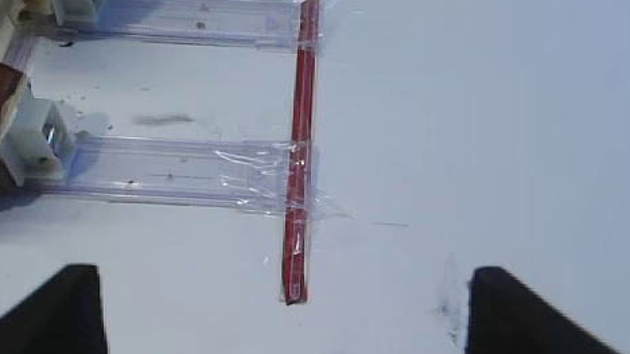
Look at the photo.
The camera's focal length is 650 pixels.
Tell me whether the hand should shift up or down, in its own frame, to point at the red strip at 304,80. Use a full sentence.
In the gripper's own frame, the vertical direction toward the red strip at 304,80 is down.

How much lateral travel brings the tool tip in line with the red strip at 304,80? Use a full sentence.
Compared with the fingertips, the red strip at 304,80 sits off to the side by 1.2 centimeters to the right.

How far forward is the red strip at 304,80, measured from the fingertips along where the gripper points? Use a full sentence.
The remaining forward travel before the fingers are even with the red strip at 304,80 is 25.8 centimeters.

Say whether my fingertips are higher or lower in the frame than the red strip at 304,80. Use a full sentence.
In the frame, the fingertips appear lower than the red strip at 304,80.

